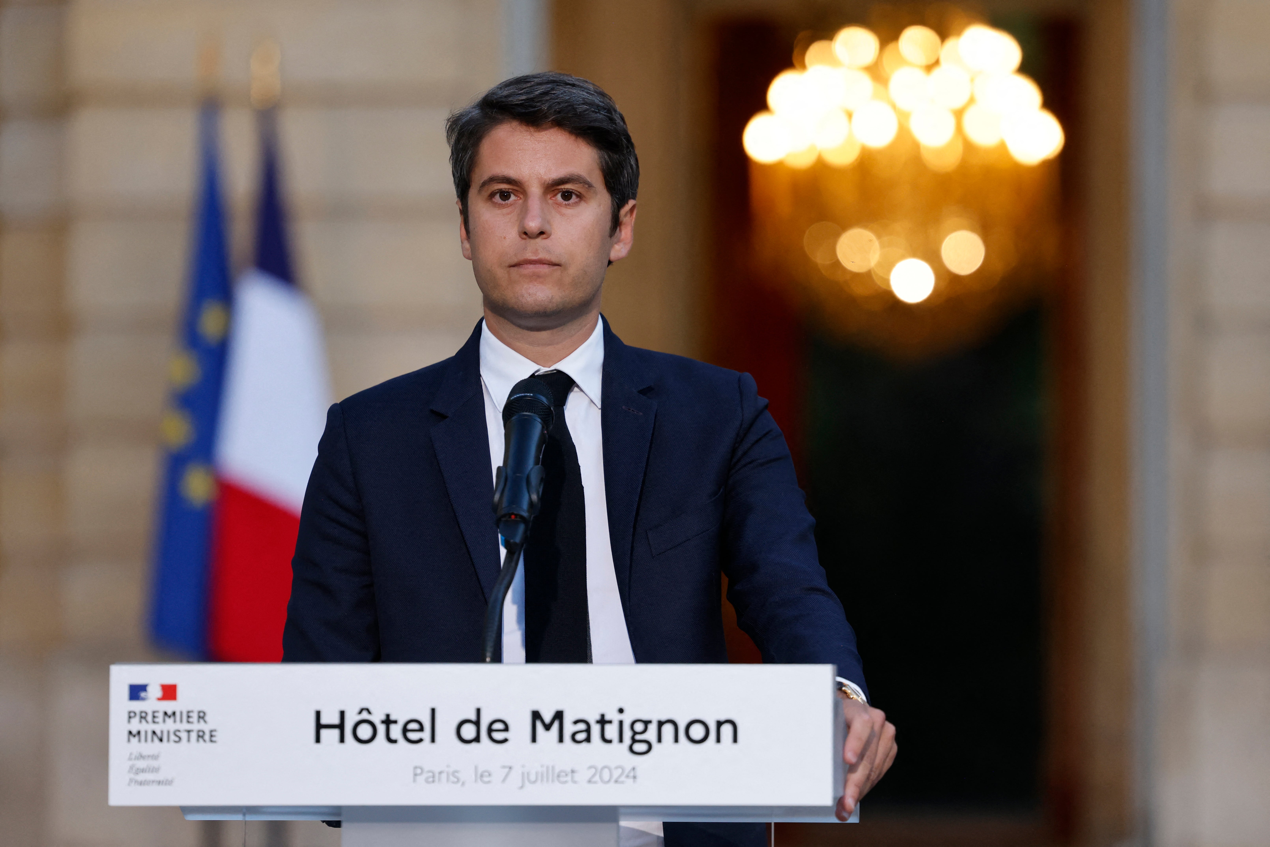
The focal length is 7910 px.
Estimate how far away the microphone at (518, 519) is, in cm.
705.2
